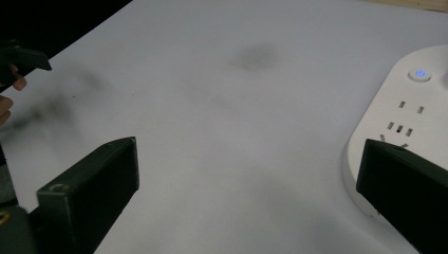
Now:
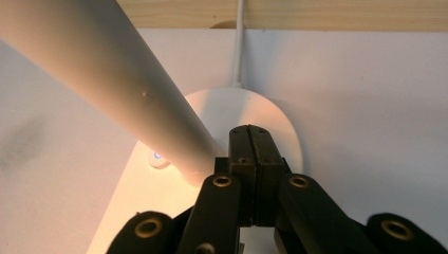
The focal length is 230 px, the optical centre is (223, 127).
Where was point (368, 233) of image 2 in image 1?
on the gripper
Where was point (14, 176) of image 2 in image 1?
[251, 72]
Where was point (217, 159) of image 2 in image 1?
out of view
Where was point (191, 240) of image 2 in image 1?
on the gripper
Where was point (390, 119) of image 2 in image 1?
out of view
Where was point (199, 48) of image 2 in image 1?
[421, 20]
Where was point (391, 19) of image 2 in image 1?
out of view
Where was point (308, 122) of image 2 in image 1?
out of view
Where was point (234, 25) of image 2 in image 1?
out of view
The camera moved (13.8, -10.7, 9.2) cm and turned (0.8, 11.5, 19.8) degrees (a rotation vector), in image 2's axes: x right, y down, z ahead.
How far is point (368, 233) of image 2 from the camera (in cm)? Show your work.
In image 1: it moves with the camera, so can't triangulate
Depth ≈ 5.5 cm
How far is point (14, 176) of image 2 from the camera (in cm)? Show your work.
In image 1: (251, 72)
Lens distortion: small
With the camera's turn undone = (251, 72) rotated by (-0.8, -11.5, -19.8) degrees = (186, 77)
Disparity in x = 186 - 14 = 172 px
Pixels from centre = 186 - 223 = -37 px
Depth = (focal length * move right - pixels from centre * move ahead) / disparity = (230 * 13.8 - (-37) * 9.2) / 172 = (3174 - (-340.4)) / 172 = 3514.4 / 172 = 20.4 cm
